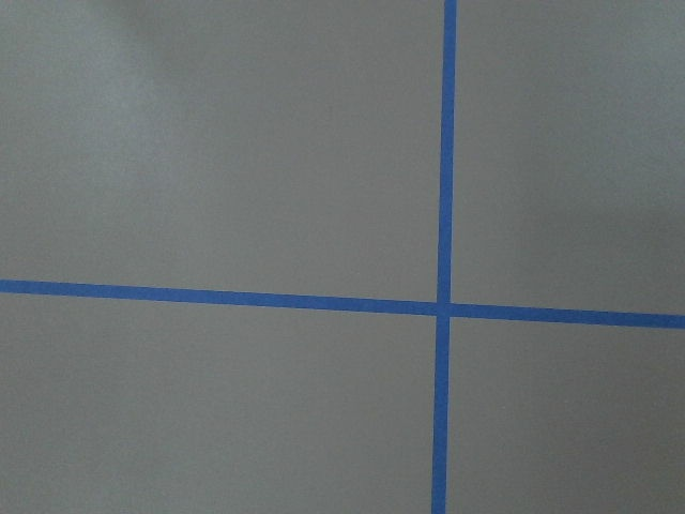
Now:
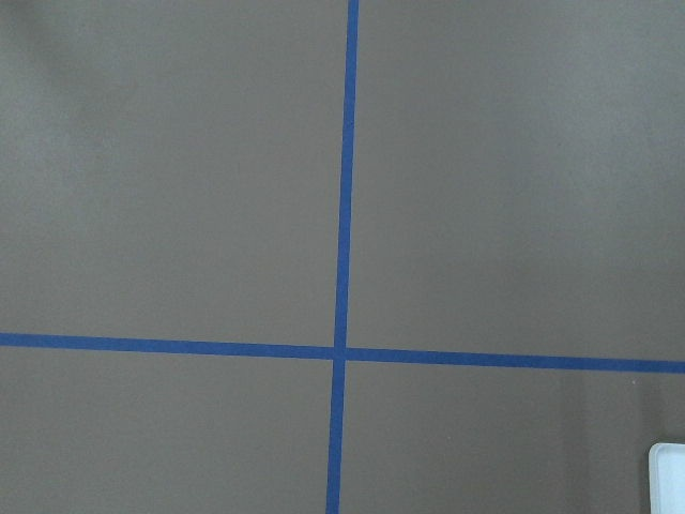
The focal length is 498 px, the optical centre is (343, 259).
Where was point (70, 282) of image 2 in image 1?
[160, 233]
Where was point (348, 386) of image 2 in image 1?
[453, 344]
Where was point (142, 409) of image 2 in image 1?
[238, 364]
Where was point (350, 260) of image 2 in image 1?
[453, 209]
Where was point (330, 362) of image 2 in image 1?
[433, 318]
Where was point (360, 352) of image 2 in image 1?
[465, 309]
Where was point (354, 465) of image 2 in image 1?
[461, 427]
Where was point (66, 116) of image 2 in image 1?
[150, 60]
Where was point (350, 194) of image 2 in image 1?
[452, 137]
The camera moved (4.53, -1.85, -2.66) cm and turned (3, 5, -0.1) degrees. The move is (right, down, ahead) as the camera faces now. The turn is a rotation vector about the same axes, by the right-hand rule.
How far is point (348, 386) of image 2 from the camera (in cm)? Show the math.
Match in image 1: (453, 344)
Lens distortion: small
Corrected for the turn = (453, 344) rotated by (-3, -5, 0.1) degrees = (409, 370)
Shift in x = 409 - 348 = 61 px
Pixels from centre = 409 - 343 = 66 px
Depth = (focal length * move right - pixels from centre * move ahead) / shift = (498 * 4.53 - 66 * (-2.66)) / 61 = (2255.94 - (-175.56)) / 61 = 2431.5 / 61 = 39.9 cm
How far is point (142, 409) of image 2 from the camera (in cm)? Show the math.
Match in image 1: (238, 364)
Lens distortion: small
Corrected for the turn = (238, 364) rotated by (-3, -5, 0.1) degrees = (190, 394)
Shift in x = 190 - 142 = 48 px
Pixels from centre = 190 - 343 = -153 px
Depth = (focal length * move right - pixels from centre * move ahead) / shift = (498 * 4.53 - (-153) * (-2.66)) / 48 = (2255.94 - 406.98) / 48 = 1848.96 / 48 = 38.5 cm
